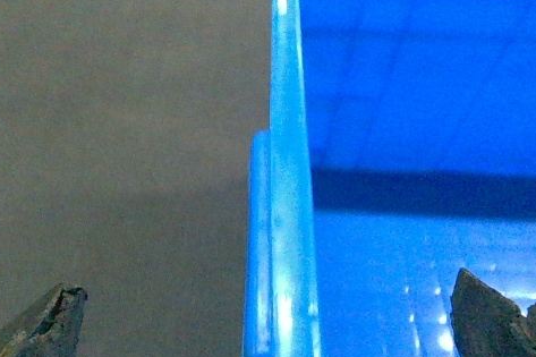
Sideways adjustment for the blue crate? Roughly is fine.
14 centimetres right
